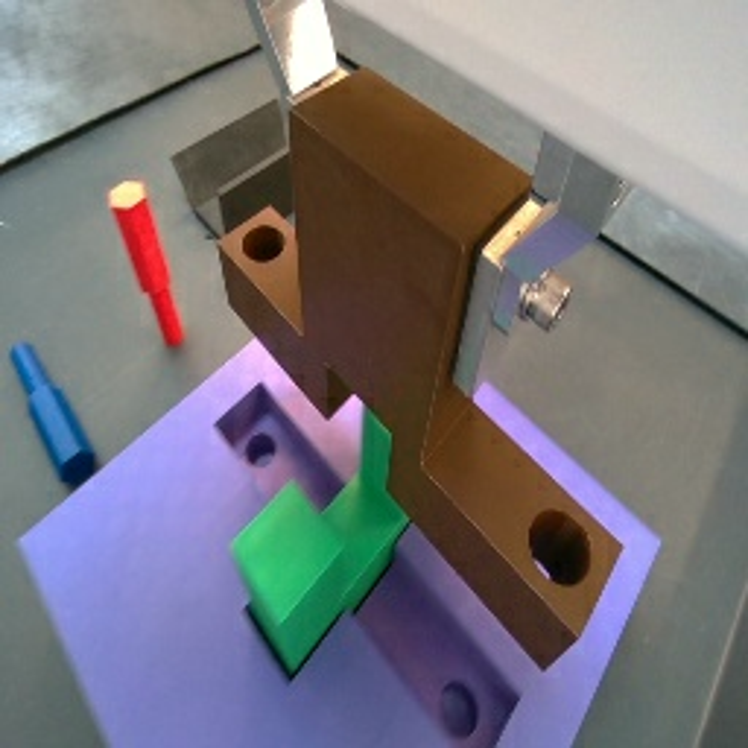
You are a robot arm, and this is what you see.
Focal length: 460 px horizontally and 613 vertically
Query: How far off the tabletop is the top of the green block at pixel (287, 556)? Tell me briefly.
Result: Its top is 10.7 centimeters up.
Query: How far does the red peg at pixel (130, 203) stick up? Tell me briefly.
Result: It's 10.0 centimeters tall.
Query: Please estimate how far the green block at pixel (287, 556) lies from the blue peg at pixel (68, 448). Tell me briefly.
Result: About 19.7 centimeters, straight-line.
